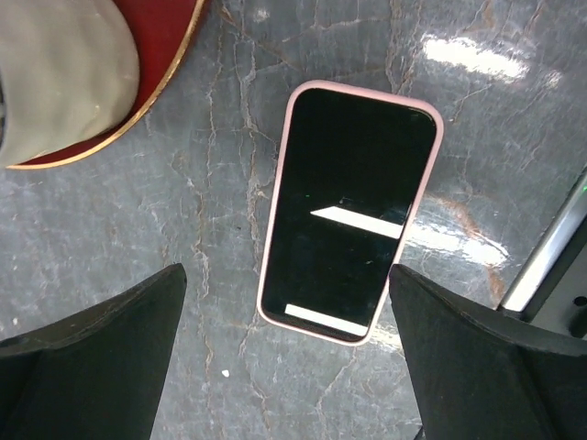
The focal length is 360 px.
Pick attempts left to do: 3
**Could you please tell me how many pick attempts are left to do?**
3 pick attempts

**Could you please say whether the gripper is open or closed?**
The gripper is open, with a wide gap between its two fingers.

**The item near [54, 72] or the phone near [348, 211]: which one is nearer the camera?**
item near [54, 72]

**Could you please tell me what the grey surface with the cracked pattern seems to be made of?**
Marble or similar stone

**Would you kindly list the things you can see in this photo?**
I can see a phone with a pink edge, a pale object on a red dish with a gold rim, part of a dark object with a silvery edge, and two black gripper fingers on a grey surface.

